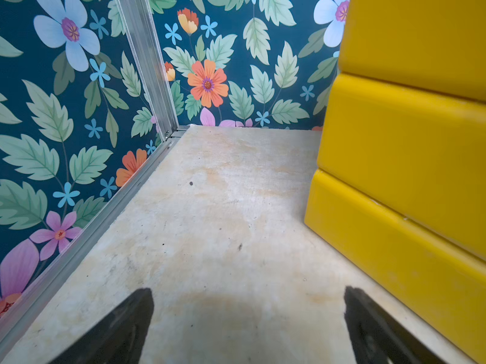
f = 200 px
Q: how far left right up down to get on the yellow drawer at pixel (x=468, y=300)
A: right: 141 mm, down: 35 mm
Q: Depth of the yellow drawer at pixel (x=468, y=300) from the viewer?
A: around 132 mm
